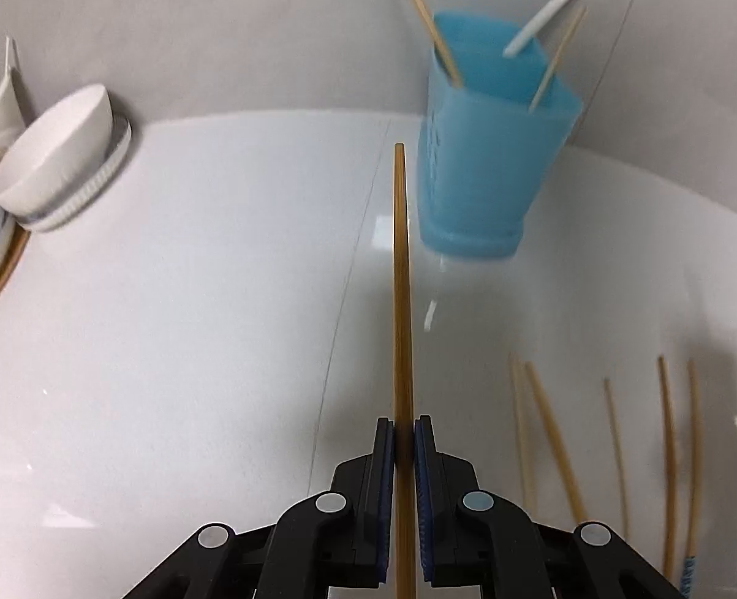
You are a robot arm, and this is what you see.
Prompt: Camera-to-spot at pixel <501, 116> range?
Response: ~0.164 m

Prompt: Camera-to-spot at pixel <639, 470> range?
Response: ~0.188 m

Prompt: Camera-to-spot at pixel <631, 147> range?
Response: ~0.313 m

Prompt: Camera-to-spot at pixel <677, 342> range?
Response: ~0.232 m

Prompt: Camera-to-spot at pixel <256, 88> range?
Response: ~0.350 m

Prompt: Camera-to-spot at pixel <514, 472> range?
Response: ~0.196 m

